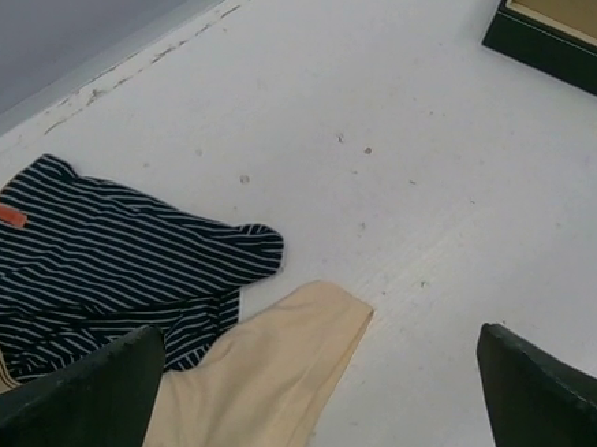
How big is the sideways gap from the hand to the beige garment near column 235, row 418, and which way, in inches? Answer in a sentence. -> Compared with the fingertips, the beige garment near column 235, row 418 sits off to the side by 2.7 inches left.
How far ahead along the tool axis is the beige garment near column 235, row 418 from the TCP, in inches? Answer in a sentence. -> Looking down the gripper's axis, the fingertips are behind the beige garment near column 235, row 418 by 2.7 inches.
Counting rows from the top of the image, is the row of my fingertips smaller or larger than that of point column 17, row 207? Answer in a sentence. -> The row number is larger for the fingertips.
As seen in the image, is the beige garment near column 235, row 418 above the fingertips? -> No.
